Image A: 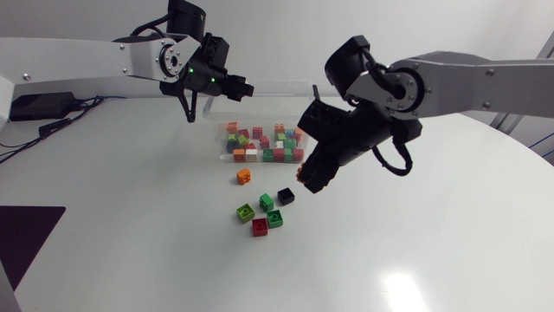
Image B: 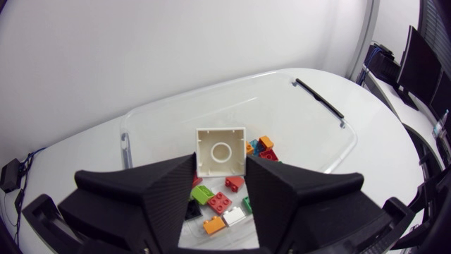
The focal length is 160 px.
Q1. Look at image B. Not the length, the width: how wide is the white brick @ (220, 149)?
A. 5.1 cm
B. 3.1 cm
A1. B.

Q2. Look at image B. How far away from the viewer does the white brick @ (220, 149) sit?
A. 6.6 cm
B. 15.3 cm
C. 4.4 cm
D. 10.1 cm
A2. D.

